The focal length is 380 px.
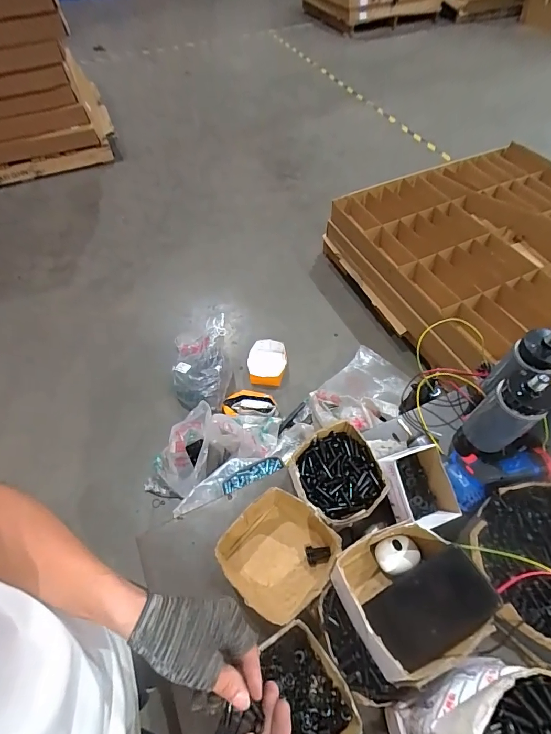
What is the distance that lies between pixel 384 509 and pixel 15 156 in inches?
97.46

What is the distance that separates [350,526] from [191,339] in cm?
114.7

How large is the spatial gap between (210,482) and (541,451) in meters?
0.754

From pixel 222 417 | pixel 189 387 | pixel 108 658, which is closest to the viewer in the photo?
pixel 108 658

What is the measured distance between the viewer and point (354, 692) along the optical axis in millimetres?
481

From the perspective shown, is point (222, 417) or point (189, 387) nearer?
point (222, 417)

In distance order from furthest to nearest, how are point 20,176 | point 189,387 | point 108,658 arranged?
point 20,176 > point 189,387 > point 108,658

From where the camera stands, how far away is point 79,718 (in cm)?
32.5

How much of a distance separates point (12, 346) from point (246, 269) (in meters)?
1.124

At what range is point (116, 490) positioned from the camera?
4.540ft

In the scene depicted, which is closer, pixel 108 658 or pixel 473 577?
pixel 108 658

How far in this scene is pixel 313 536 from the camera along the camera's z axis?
64.1cm

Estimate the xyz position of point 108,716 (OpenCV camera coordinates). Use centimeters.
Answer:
(-16.5, 34.6, 37.7)

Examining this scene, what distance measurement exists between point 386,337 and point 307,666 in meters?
1.404

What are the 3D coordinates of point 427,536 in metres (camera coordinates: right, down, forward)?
(0.201, 0.225, 0.514)

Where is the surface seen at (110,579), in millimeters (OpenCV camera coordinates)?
(-160, 205, 369)

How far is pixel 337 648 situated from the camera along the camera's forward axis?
511mm

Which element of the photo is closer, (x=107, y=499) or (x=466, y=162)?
(x=107, y=499)

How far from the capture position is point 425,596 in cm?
48.4

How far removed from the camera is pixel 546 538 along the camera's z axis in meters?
0.588

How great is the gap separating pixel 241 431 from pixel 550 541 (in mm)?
893

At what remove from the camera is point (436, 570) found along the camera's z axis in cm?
49.0

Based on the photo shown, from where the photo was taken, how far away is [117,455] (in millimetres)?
1504
